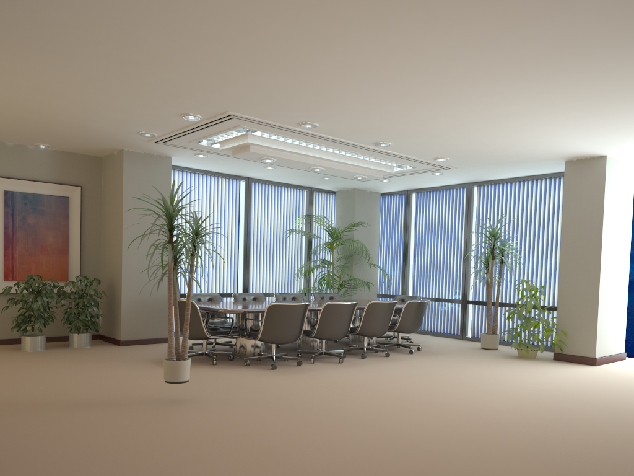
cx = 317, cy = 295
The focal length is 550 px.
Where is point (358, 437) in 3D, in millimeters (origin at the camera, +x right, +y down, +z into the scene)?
(321, 1086, 4190)

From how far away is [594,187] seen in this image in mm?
7960

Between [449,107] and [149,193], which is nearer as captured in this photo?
[449,107]

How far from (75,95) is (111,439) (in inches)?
149

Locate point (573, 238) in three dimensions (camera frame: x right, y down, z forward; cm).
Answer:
(385, -87, 820)

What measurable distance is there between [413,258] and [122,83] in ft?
25.0

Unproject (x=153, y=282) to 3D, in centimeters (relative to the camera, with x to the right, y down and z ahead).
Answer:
(-263, -21, 882)

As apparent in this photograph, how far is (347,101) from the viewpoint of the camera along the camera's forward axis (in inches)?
224

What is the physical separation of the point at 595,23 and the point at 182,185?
7.53 m

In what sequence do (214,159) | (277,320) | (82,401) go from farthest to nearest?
(214,159) → (277,320) → (82,401)

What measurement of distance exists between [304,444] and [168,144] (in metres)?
5.51

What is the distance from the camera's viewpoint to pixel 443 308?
11108 millimetres

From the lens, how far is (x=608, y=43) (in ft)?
13.4

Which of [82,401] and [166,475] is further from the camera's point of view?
[82,401]

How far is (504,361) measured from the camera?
26.9 feet

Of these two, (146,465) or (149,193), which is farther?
(149,193)

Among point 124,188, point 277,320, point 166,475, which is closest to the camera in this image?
point 166,475

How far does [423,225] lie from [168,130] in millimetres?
6123

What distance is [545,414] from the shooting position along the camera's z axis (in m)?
5.08

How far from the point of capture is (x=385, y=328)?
26.8ft

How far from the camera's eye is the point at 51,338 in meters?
8.70

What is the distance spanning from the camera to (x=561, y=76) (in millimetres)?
4810

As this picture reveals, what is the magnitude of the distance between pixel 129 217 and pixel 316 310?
3.34 meters
